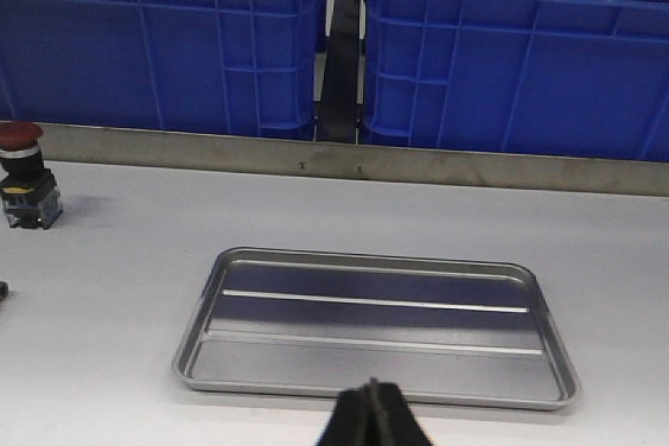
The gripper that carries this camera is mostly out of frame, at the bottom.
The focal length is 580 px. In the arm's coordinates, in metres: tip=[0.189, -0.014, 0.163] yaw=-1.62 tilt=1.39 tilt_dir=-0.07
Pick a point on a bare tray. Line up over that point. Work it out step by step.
Bare tray: pixel (196, 343)
Where the gripper would land: below the image
Error right in the image ~ -0.095 m
Error up in the image ~ 0.205 m
Image right, in the arm's axes = (cos(yaw), sin(yaw)) = (cos(-1.62), sin(-1.62)) = (-0.049, -0.999)
Image up, in the arm's axes = (-sin(yaw), cos(yaw)) = (0.999, -0.049)
Move = error right * image right + error up * image up = -0.095 * (-0.049, -0.999) + 0.205 * (0.999, -0.049) = (0.209, 0.085) m
Target = tip + move = (0.189, -0.014) + (0.209, 0.085) = (0.398, 0.071) m
Distance to move = sqrt(0.209**2 + 0.085**2) = 0.226 m
Lined up already (within 0.02 m)? 0.226 >= 0.02, so no
